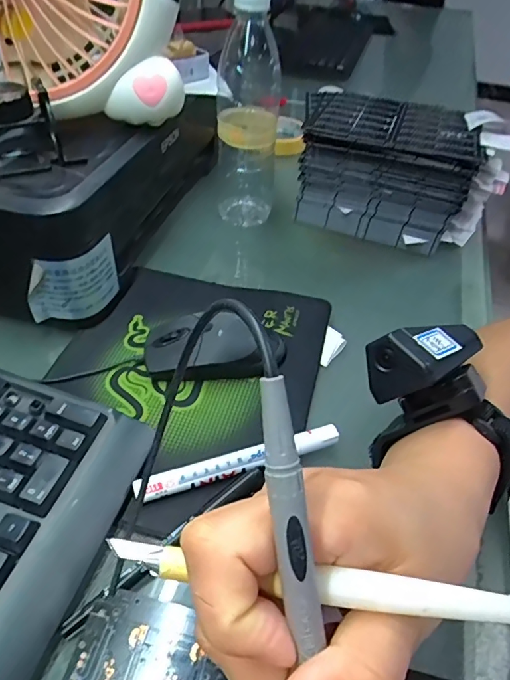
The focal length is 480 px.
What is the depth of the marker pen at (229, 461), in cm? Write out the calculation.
Opposite edges: (146, 490), (339, 432)
Real span across the line of sight ~ 13.8 cm
Apparent span = sqrt((339 - 146)**2 + (490 - 432)**2) = 202 px
Depth = focal length * real span / apparent span = 480 * 13.8 / 202 = 32.8 cm
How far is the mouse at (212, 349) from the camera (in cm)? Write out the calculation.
Opposite edges: (145, 346), (285, 346)
Real span across the line of sight ~ 11.5 cm
Apparent span = 285 - 145 = 140 px
Depth = focal length * real span / apparent span = 480 * 11.5 / 140 = 39.4 cm
